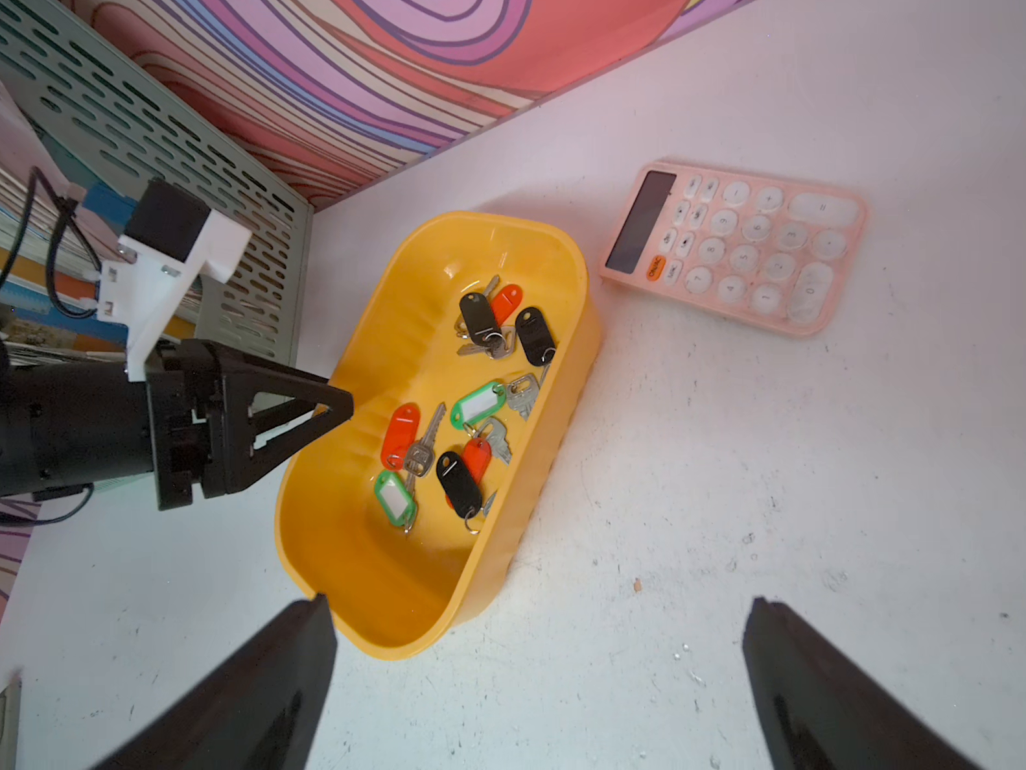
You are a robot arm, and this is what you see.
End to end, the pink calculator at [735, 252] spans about 0.139 metres.
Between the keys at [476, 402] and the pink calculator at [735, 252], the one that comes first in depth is the pink calculator.
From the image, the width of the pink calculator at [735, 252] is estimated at 0.087 metres.
